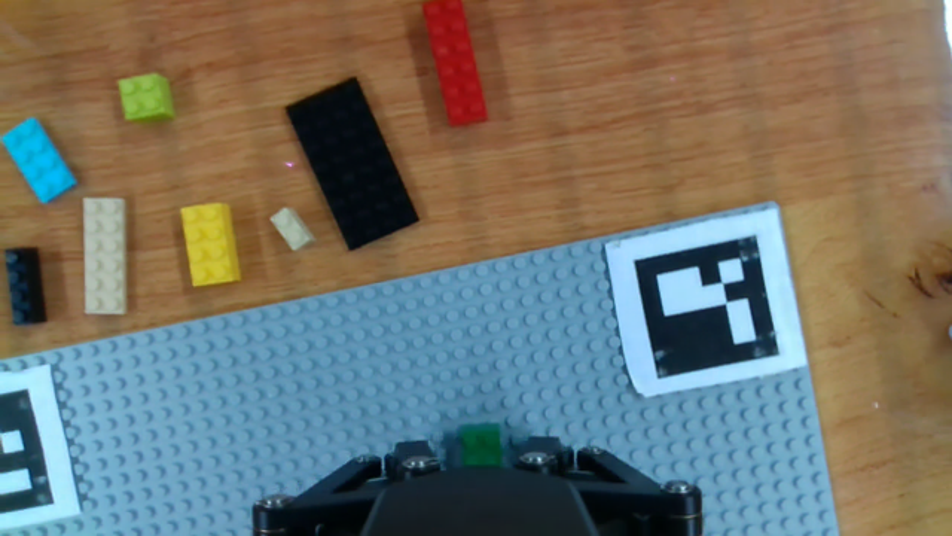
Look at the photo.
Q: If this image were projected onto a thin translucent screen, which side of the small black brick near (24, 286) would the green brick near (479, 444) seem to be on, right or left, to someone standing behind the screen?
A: Left.
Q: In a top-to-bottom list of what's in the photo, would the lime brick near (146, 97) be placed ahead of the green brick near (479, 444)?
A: Yes.
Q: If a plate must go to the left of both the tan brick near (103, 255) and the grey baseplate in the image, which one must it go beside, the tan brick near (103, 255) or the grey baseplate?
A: The tan brick.
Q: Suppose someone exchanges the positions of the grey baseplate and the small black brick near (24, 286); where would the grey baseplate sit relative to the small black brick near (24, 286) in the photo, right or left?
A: Left.
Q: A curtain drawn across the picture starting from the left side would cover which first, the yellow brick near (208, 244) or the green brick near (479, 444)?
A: The yellow brick.
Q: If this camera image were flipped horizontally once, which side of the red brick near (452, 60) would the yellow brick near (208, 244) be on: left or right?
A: Right.
